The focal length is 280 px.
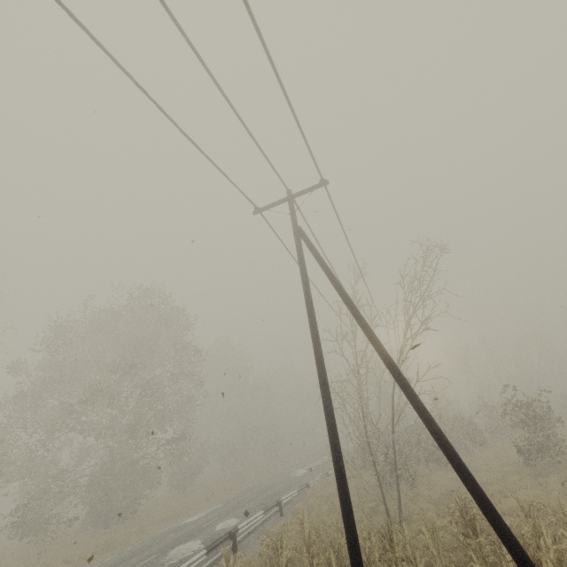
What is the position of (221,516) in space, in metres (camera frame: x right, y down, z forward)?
(-4.03, 15.01, 18.30)

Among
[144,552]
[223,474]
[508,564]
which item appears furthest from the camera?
[223,474]

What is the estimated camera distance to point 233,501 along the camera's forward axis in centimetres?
2159

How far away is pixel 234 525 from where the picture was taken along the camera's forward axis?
16.0 metres

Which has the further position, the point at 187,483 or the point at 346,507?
the point at 187,483

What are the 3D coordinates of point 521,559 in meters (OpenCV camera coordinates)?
(4.25, 4.94, 5.07)

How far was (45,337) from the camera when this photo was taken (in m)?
21.0

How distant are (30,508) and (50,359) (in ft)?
29.5

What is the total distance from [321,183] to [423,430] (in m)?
23.3

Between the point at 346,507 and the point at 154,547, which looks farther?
the point at 154,547

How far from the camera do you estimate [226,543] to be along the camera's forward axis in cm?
1373

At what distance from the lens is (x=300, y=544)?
10820 mm

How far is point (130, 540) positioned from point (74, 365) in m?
13.2

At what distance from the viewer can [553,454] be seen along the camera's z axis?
14.6m

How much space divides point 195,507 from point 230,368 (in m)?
20.1

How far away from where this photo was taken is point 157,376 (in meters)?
25.3

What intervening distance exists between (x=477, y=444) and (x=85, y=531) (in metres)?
30.4

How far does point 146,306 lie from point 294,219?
2154 centimetres

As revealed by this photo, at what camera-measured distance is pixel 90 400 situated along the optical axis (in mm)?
20016

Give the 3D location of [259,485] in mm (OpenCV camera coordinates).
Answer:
(-2257, 18673, 26266)

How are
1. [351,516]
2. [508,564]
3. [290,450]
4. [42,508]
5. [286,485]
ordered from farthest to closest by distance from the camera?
[290,450] > [286,485] > [42,508] > [508,564] > [351,516]

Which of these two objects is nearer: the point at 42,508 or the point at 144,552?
the point at 144,552
